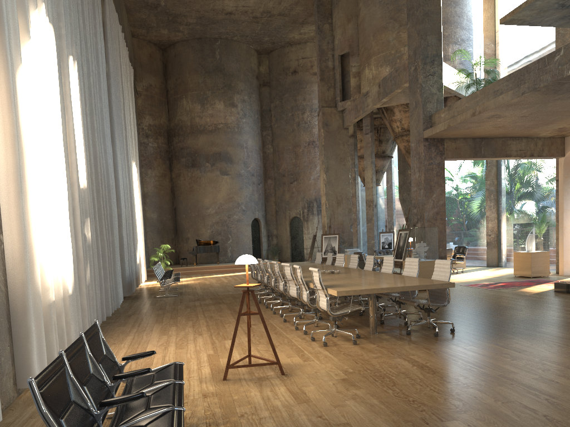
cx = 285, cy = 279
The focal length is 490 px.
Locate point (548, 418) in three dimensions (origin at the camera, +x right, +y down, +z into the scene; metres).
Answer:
(1.96, 1.04, 3.64)

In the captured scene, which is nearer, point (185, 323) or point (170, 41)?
point (185, 323)

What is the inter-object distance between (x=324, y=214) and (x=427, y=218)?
7.26 meters

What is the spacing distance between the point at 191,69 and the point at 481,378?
23782mm

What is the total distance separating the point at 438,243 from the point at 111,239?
8.21 metres

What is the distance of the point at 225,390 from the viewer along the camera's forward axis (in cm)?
472

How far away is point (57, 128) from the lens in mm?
6527

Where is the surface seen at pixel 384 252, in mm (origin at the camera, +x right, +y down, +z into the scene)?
(3490, -965, 17185)

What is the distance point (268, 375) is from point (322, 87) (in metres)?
16.5

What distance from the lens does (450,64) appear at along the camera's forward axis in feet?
51.1

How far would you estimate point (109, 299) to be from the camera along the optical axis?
955 cm

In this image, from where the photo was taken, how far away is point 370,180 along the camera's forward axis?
1887cm

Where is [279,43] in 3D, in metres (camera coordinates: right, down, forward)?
(-0.27, -12.27, 25.36)

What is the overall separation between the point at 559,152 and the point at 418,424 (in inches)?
502

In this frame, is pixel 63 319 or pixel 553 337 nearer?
pixel 63 319

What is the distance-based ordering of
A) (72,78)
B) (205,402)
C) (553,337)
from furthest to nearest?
(72,78) → (553,337) → (205,402)

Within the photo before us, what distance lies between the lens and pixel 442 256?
13.0 m

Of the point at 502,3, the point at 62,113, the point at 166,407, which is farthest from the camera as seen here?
the point at 502,3

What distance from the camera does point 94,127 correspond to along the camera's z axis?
9.23 m

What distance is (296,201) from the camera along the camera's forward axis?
26.4m

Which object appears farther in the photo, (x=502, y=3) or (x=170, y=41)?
(x=502, y=3)

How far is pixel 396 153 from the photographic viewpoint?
178 ft

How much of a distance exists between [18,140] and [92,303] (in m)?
3.82
